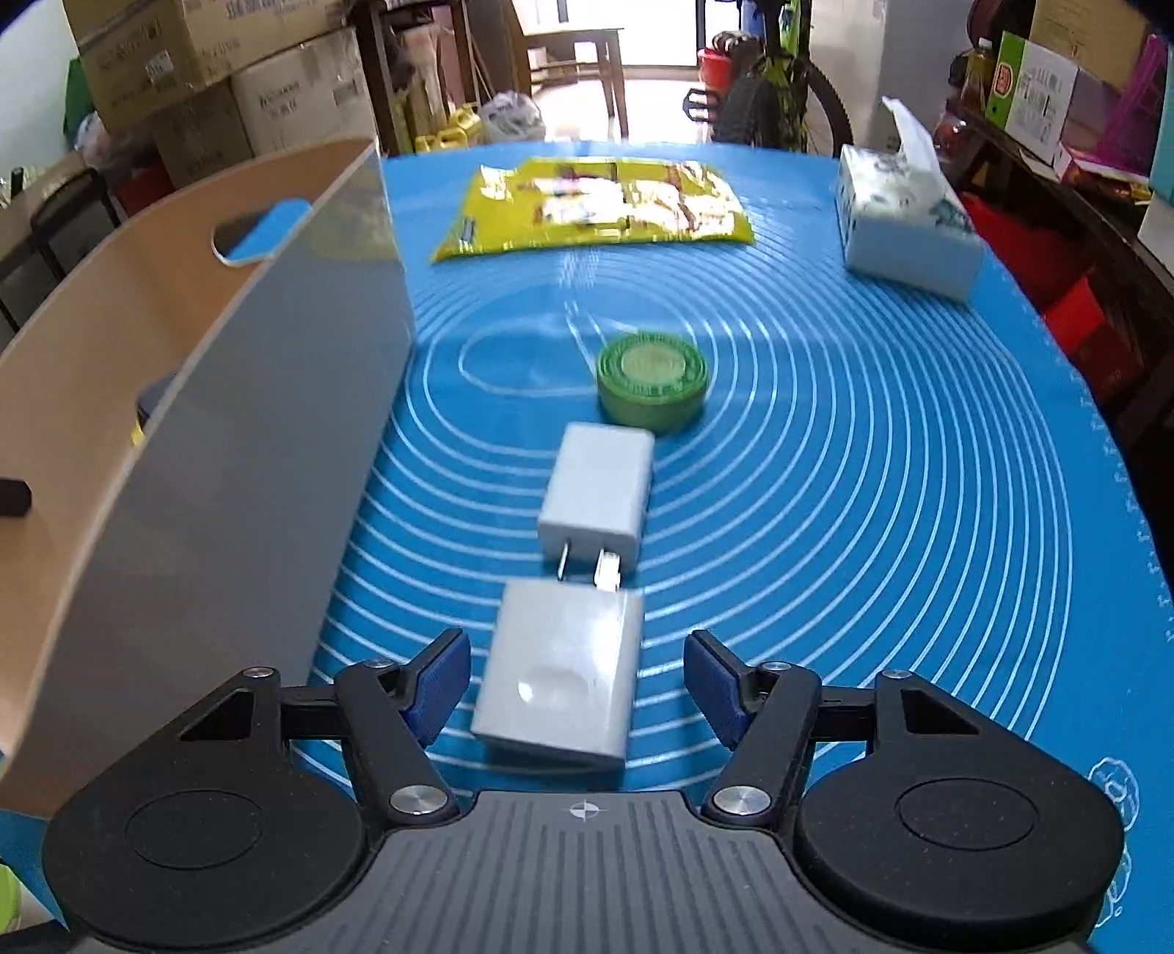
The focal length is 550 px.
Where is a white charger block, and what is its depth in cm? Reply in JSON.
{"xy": [562, 678], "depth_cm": 15.1}
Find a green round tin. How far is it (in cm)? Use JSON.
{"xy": [652, 376], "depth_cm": 22.7}
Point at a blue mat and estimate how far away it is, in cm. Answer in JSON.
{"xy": [881, 478], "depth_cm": 21.2}
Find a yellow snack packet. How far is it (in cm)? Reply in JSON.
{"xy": [588, 205], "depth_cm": 34.9}
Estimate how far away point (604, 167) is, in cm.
38.4
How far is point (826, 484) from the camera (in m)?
0.213
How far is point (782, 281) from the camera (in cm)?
29.5
